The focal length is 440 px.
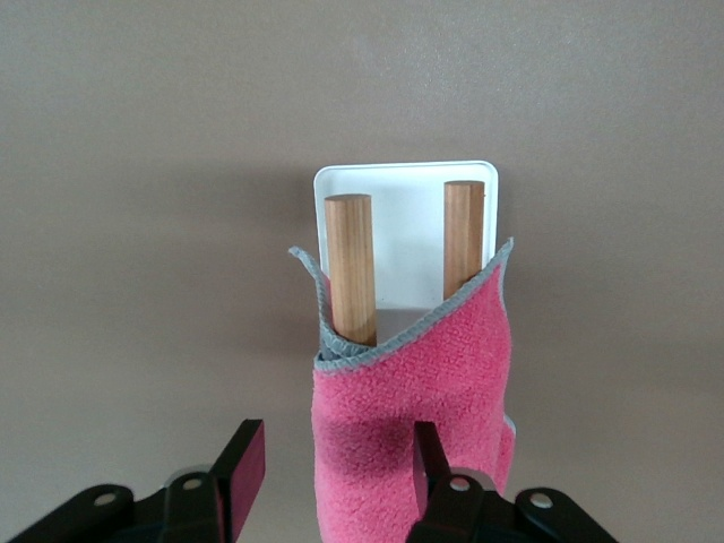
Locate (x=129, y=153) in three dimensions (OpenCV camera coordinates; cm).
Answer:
(-14.4, -7.5, 26.6)

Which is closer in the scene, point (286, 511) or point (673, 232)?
point (673, 232)

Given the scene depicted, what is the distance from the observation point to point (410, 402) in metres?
0.16

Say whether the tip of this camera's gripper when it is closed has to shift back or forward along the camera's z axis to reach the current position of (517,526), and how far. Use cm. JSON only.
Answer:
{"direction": "back", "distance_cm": 6.0}

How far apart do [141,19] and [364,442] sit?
25.1cm

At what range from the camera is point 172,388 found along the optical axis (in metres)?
0.32

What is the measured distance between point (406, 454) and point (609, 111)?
0.21 m

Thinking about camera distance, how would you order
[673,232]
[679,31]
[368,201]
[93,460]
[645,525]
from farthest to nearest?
1. [93,460]
2. [645,525]
3. [673,232]
4. [679,31]
5. [368,201]

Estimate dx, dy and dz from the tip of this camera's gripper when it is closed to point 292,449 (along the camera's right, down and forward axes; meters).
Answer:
(-0.045, 0.069, 0.166)

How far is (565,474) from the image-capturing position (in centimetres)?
31.9

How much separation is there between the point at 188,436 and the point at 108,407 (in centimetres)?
6.4

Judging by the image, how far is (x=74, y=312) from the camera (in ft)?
1.00

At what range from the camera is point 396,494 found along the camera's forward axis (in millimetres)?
169

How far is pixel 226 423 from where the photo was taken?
327mm

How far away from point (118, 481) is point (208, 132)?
29.2cm

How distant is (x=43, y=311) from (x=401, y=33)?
301 millimetres

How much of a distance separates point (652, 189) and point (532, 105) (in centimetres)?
8.6

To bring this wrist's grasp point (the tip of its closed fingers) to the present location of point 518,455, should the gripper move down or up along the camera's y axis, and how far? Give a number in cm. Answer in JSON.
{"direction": "down", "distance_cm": 6.8}

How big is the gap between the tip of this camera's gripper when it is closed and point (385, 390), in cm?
3.1

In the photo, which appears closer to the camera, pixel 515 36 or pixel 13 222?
pixel 515 36

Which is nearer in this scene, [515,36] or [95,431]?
[515,36]

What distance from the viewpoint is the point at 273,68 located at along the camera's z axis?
0.24m

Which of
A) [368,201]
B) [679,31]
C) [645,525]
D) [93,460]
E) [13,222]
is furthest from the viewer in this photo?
[93,460]

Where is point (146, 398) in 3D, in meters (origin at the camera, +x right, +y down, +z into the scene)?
(-0.164, 0.091, 0.326)

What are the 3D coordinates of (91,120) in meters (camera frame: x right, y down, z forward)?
(-0.165, -0.094, 0.261)

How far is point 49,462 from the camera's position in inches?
13.96

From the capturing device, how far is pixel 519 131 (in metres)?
0.24
